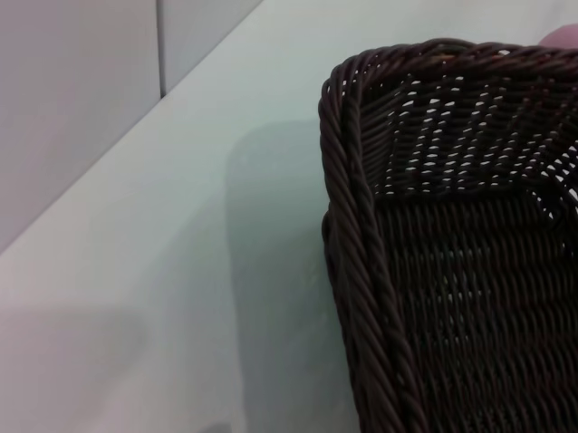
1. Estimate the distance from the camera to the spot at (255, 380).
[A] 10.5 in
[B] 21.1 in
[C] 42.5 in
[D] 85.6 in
A
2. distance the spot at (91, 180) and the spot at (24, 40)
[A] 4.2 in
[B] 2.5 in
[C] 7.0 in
A
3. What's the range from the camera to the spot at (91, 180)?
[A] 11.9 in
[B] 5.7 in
A
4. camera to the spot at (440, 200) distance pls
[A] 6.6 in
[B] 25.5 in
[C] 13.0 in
C
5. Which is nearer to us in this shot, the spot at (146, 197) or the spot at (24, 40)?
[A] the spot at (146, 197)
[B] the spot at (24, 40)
B
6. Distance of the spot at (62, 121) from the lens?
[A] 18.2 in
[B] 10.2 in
B
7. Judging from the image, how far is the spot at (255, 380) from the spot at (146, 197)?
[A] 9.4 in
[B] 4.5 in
B
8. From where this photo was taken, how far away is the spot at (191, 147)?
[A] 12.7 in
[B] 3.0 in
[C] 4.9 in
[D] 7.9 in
A
